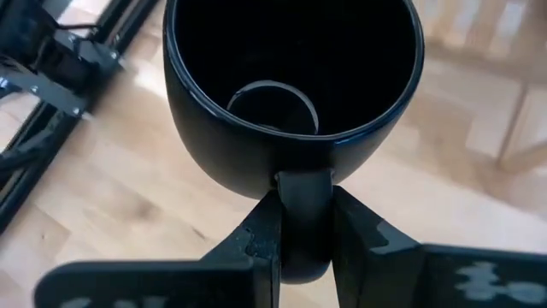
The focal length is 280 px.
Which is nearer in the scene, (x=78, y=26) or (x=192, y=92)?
(x=192, y=92)

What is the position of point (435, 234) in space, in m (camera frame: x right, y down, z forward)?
(0.180, 0.090, 0.304)

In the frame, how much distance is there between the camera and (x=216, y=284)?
0.035 metres

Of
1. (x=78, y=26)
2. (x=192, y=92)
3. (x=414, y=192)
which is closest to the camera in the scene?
(x=192, y=92)

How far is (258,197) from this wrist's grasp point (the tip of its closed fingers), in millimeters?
19

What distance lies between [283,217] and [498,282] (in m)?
0.057

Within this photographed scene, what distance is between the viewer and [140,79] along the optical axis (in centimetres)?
45.7

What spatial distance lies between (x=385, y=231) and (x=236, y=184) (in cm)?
6.2

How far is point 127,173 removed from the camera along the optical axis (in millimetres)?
409

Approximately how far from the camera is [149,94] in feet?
1.455

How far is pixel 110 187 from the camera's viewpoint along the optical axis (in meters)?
0.409

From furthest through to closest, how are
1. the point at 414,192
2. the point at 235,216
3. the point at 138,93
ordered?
the point at 138,93
the point at 235,216
the point at 414,192

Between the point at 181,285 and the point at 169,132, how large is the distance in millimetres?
408

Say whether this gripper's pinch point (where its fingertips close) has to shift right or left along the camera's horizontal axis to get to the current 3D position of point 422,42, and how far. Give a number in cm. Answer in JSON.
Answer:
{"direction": "right", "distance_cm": 4.4}

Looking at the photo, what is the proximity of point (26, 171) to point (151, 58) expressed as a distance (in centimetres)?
26.4

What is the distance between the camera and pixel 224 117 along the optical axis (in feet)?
0.264

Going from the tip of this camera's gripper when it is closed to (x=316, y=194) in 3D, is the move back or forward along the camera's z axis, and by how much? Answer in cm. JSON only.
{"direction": "back", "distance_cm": 2.0}

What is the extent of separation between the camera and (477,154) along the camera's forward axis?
318mm

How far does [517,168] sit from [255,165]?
0.349 meters

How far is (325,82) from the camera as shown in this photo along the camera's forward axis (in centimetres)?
15.4

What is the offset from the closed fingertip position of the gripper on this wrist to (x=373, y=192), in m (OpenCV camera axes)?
(0.110, 0.028, 0.221)

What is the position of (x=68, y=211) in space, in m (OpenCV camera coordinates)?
(-0.306, 0.087, 0.412)

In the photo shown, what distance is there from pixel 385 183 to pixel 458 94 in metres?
0.146

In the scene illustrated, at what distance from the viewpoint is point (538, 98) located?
1.049 ft

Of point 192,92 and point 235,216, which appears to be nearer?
point 192,92

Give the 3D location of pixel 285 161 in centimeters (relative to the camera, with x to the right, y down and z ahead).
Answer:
(0.4, 0.2, 8.8)

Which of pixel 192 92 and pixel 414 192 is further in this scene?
pixel 414 192
